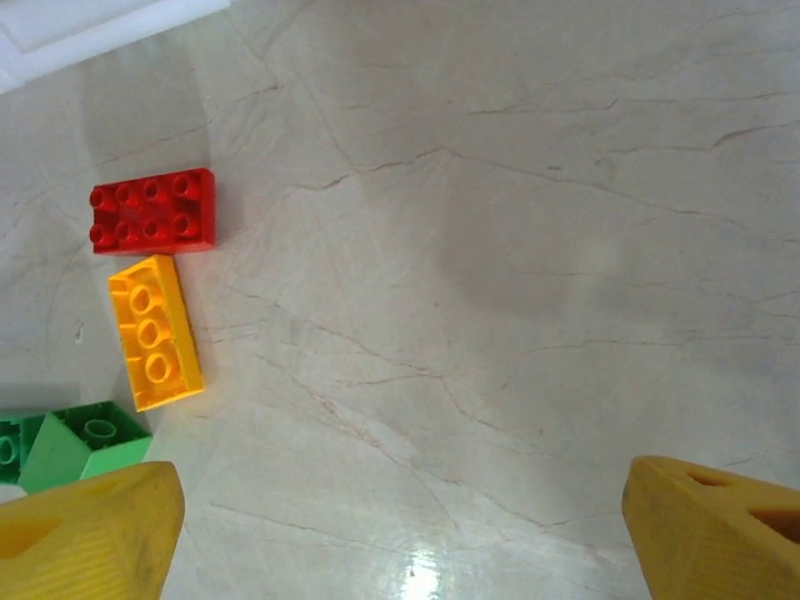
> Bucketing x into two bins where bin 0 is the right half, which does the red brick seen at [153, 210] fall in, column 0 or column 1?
Column 1.
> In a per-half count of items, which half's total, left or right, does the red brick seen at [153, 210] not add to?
Right.
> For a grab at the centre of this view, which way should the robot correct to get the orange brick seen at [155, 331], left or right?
Left.
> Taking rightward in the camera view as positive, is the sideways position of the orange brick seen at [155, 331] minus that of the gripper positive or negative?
Negative.
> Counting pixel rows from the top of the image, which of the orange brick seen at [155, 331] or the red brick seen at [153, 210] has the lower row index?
The red brick.
